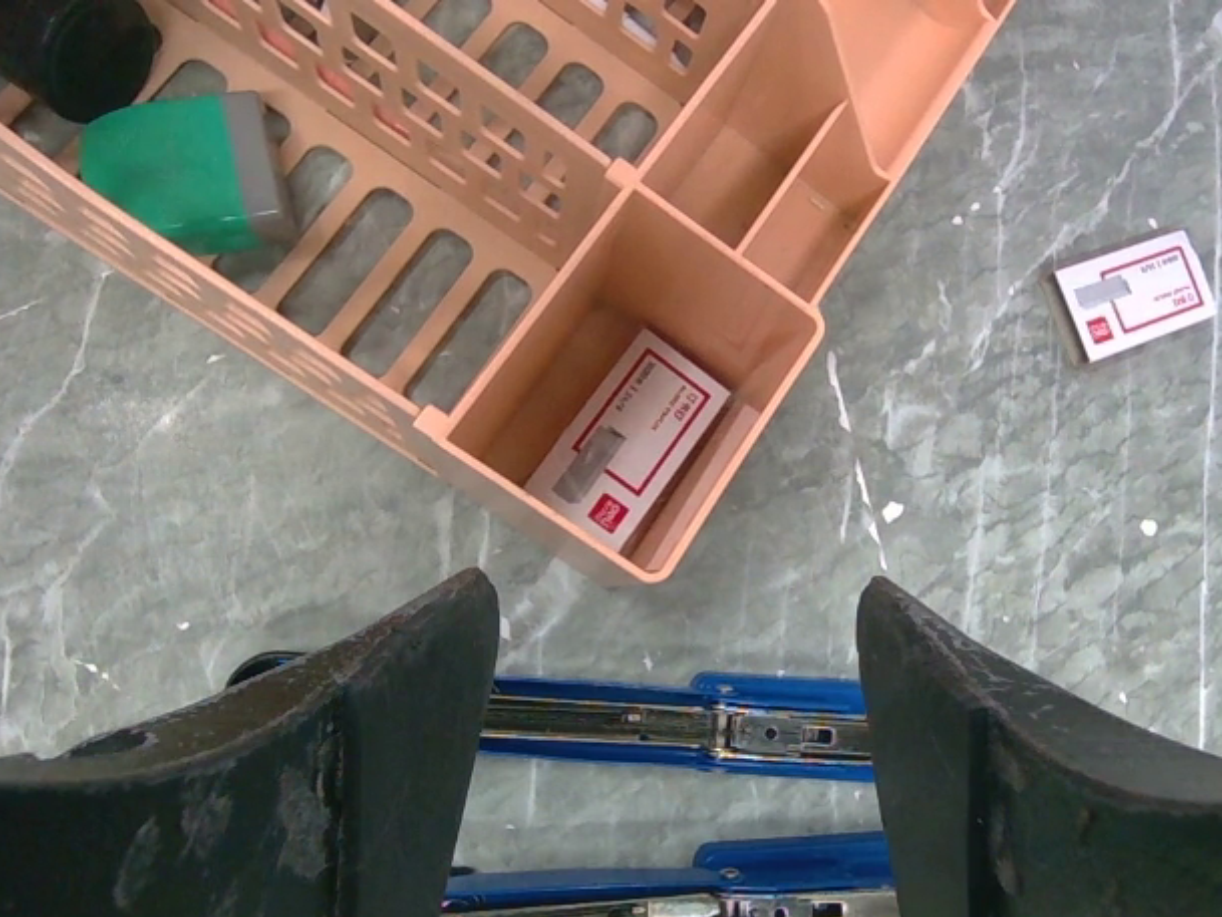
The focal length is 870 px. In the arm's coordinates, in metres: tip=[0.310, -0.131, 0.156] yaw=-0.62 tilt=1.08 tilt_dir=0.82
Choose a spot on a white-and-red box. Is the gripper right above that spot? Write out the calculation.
White-and-red box: at (608, 470)
Where the gripper would land: (588, 613)
Gap right in the picture ≈ 0.003 m
Gap up in the picture ≈ 0.045 m
Picture right, in the arm's axes = (cos(yaw), sin(yaw)) = (cos(-0.62), sin(-0.62)) = (0.814, -0.581)
Picture up, in the arm's axes = (-sin(yaw), cos(yaw)) = (0.581, 0.814)
Move = gap right * picture right + gap up * picture up = 0.003 * (0.814, -0.581) + 0.045 * (0.581, 0.814) = (0.029, 0.035) m
New position = tip + move = (0.310, -0.131) + (0.029, 0.035) = (0.339, -0.096) m
Distance to move = sqrt(0.029^2 + 0.035^2) = 0.045 m
Lined up (within 0.02 m)? 0.045 >= 0.02, so no
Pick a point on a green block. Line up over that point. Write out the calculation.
Green block: at (177, 155)
Where the gripper would land: (588, 613)
Gap right in the picture ≈ -0.130 m
Gap up in the picture ≈ 0.130 m
Picture right, in the arm's axes = (cos(yaw), sin(yaw)) = (cos(-0.62), sin(-0.62)) = (0.814, -0.581)
Picture up, in the arm's axes = (-sin(yaw), cos(yaw)) = (0.581, 0.814)
Move = gap right * picture right + gap up * picture up = -0.130 * (0.814, -0.581) + 0.130 * (0.581, 0.814) = (-0.030, 0.181) m
New position = tip + move = (0.310, -0.131) + (-0.030, 0.181) = (0.280, 0.050) m
Distance to move = sqrt((-0.030)^2 + 0.181^2) = 0.183 m
Lined up before the move (within 0.02 m)? 0.183 >= 0.02, so no
